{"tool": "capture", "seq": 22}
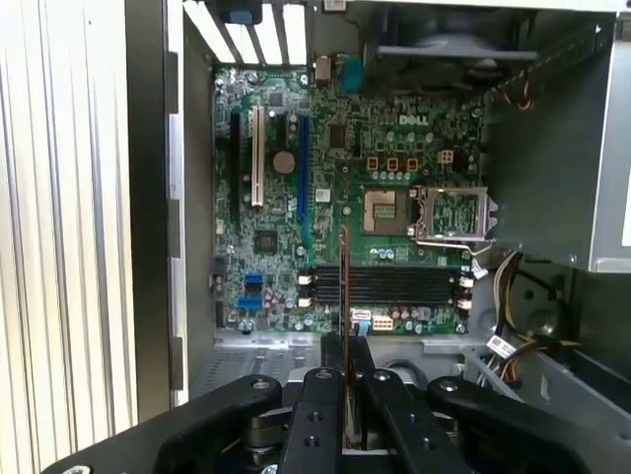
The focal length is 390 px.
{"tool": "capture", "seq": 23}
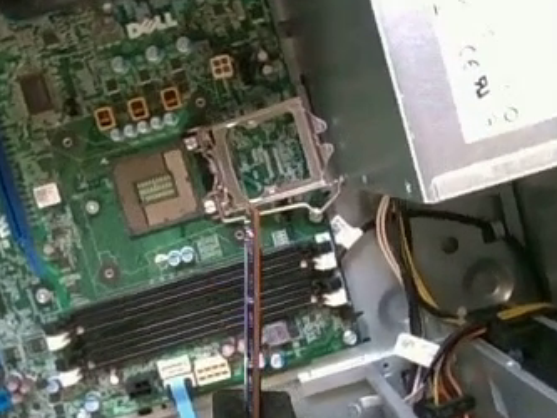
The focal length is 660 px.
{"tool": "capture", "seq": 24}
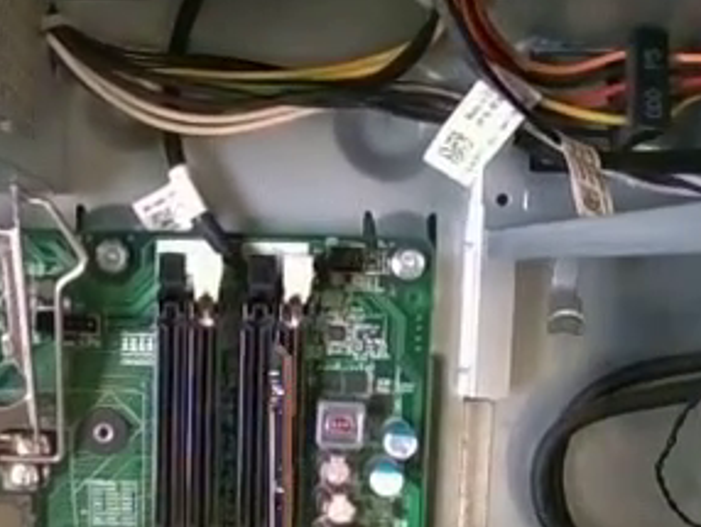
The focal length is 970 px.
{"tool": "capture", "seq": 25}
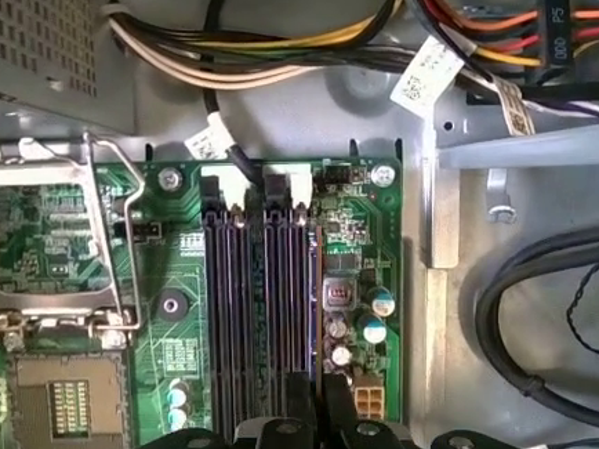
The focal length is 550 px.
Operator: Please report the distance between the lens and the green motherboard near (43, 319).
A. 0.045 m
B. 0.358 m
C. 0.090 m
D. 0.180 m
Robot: D
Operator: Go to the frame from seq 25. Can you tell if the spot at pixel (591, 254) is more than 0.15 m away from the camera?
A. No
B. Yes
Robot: B
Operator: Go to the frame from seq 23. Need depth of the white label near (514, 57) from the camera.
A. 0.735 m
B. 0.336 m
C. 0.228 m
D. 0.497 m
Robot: C
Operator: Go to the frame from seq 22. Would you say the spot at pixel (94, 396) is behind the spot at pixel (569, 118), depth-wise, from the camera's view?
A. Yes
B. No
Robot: A
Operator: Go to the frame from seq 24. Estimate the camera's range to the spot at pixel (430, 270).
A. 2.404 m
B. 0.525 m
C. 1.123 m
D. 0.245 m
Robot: D
